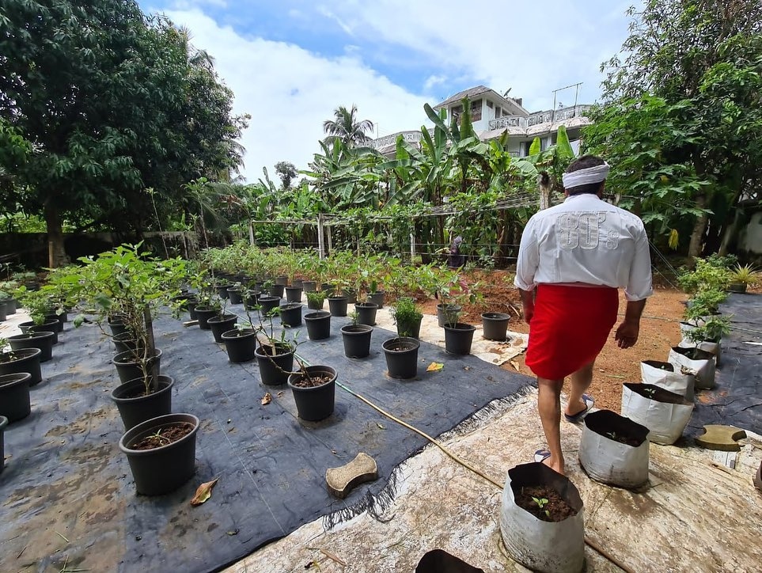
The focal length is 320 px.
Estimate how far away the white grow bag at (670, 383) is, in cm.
217.8
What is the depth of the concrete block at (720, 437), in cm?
196.2
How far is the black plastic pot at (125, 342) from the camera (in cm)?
369.1
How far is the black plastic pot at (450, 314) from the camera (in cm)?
359.0
